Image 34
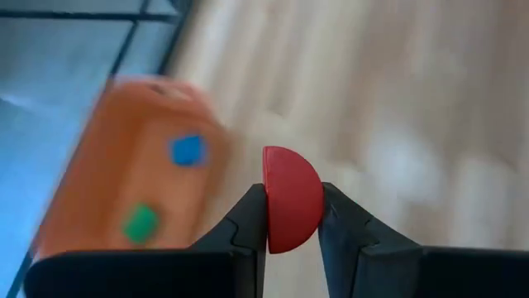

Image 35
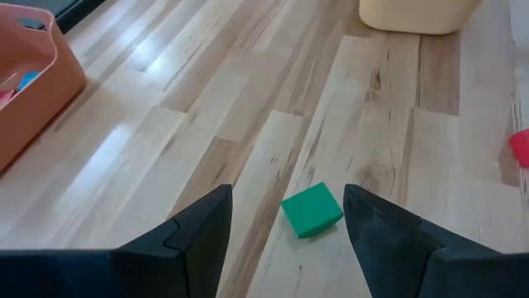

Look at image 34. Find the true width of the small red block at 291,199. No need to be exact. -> Around 2 cm.
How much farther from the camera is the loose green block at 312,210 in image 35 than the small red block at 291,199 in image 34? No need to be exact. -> 11 cm.
